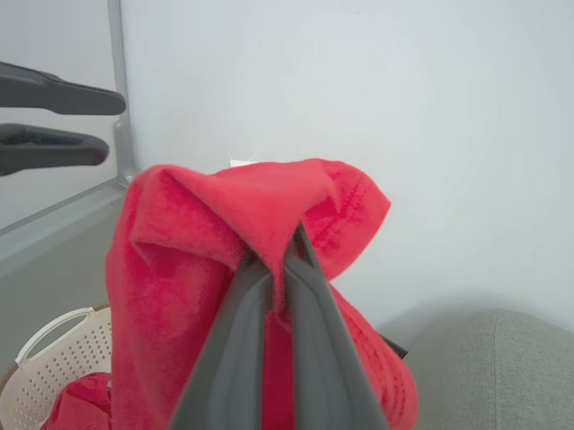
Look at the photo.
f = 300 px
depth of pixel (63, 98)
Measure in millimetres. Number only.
119
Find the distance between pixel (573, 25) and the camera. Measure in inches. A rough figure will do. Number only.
12
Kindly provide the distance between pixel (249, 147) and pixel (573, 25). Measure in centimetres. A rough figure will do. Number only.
48
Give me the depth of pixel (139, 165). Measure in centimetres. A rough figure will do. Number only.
82
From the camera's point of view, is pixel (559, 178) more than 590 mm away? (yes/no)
No
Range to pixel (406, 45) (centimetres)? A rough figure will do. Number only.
39
